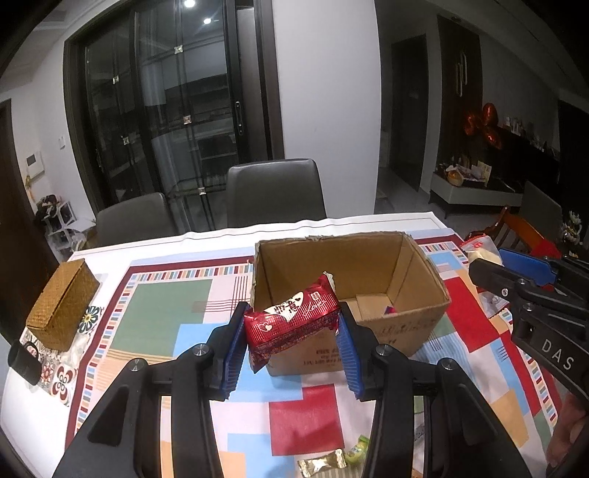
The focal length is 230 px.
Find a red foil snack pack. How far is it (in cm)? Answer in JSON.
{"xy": [275, 329], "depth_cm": 9.4}
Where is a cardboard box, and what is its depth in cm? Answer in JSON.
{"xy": [377, 269], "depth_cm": 36.1}
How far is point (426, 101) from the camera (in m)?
1.831
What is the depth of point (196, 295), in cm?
44.7
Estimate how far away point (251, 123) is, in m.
1.176
